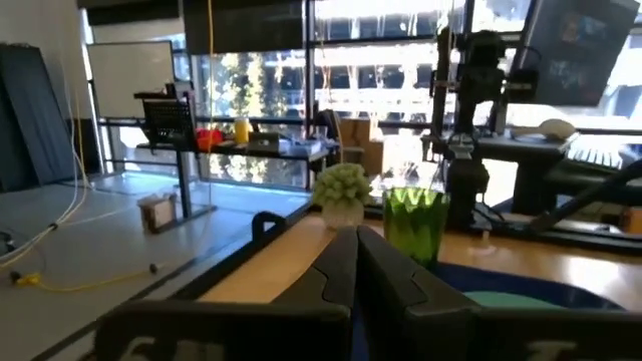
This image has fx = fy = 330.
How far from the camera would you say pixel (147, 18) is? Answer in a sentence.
Measured from the camera, pixel (147, 18) is 373 centimeters away.

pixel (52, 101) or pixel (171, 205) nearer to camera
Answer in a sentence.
Of pixel (171, 205) and pixel (52, 101), the one nearer the lens is pixel (171, 205).

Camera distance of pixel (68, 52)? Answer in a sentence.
From the lens, pixel (68, 52) is about 395 centimeters away.

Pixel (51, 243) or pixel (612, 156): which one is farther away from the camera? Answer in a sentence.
Between pixel (51, 243) and pixel (612, 156), the object deeper in the scene is pixel (51, 243).

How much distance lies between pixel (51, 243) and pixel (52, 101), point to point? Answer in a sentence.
Going straight from pixel (51, 243) to pixel (52, 101) covers 239 centimeters.

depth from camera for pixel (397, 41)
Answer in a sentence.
The camera sees pixel (397, 41) at a depth of 304 centimeters.

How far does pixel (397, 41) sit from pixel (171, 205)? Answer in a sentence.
A straight line from pixel (171, 205) to pixel (397, 41) would be 263 centimeters long.

